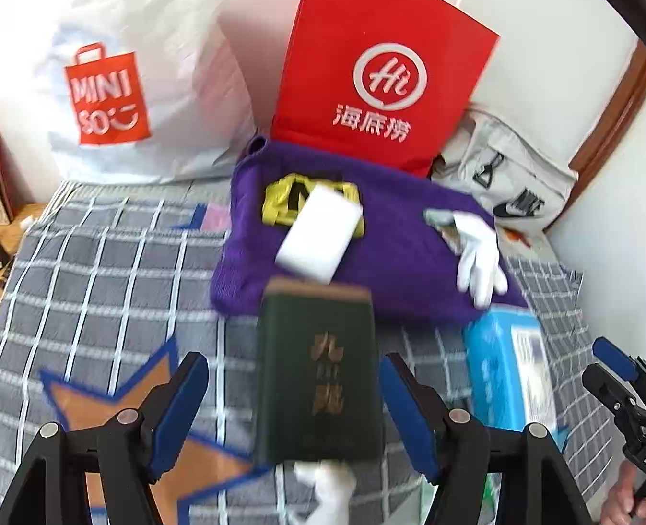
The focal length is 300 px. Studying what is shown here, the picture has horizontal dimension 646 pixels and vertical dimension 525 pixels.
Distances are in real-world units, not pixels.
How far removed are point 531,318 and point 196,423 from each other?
34.1 centimetres

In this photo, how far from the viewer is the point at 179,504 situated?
0.436 feet

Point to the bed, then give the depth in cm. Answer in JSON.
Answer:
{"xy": [74, 255], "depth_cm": 20.7}

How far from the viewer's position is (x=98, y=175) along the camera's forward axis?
9.94 inches

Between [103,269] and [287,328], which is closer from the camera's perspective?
[287,328]

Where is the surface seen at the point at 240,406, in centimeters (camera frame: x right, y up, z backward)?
(-5.9, -10.5, -19.0)

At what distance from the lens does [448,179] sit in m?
0.430

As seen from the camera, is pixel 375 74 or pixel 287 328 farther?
pixel 375 74

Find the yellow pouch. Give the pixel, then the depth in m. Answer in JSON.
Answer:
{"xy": [280, 197], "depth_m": 0.285}

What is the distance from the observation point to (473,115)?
35.0cm

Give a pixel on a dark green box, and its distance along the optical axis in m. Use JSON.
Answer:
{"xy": [319, 370], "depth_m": 0.167}

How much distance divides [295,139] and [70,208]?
27.9 cm

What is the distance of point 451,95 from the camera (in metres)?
0.293

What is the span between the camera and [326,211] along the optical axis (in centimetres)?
26.1

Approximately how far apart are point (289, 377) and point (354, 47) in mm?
307

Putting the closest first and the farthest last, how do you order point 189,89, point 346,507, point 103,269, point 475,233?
point 346,507 < point 189,89 < point 103,269 < point 475,233

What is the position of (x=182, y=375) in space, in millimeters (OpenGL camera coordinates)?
(-48, -39, -87)

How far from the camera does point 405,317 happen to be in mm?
254

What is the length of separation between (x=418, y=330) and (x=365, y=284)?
0.072 m

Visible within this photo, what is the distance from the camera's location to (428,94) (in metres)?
0.293

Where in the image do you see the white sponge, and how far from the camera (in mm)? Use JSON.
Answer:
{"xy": [319, 240], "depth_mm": 252}
